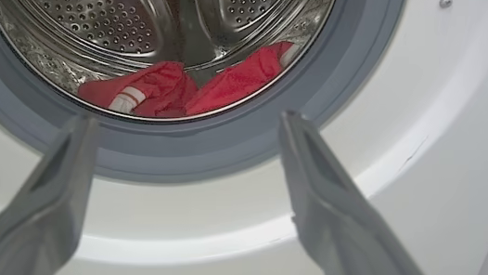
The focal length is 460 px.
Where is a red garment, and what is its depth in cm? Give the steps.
Position in the image: (244, 78)
Edges: (185, 113), (285, 52)
Span in pixels = √((285 - 185)² + (113 - 52)²) = 117 px
Actual span ≈ 12.9 cm
Depth = focal length × actual span / span in pixels = 460 × 12.9 / 117 = 50.7 cm
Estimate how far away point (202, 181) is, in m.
0.419
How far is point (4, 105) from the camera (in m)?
0.359
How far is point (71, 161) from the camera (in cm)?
9.7
